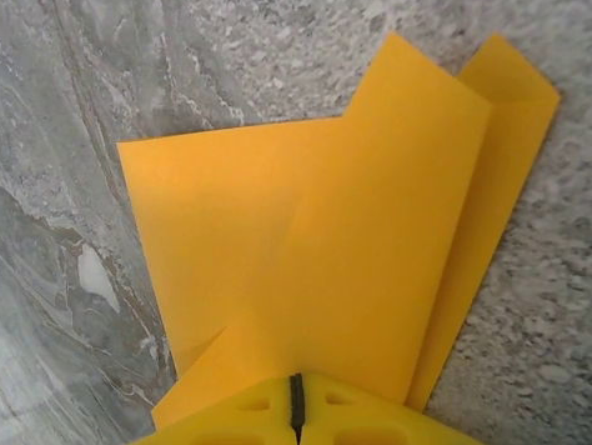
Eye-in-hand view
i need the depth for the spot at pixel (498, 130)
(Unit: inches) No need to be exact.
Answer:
Approximately 2 in.
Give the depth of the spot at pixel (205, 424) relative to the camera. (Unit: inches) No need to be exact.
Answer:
Close to 3 in.
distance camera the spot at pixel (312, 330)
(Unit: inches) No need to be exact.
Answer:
The depth is 3 in.
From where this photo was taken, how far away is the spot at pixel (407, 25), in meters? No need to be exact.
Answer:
It's roughly 0.06 m from the lens.
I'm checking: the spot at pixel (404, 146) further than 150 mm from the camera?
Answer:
nope
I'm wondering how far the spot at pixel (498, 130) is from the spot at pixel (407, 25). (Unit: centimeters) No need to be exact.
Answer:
2 cm
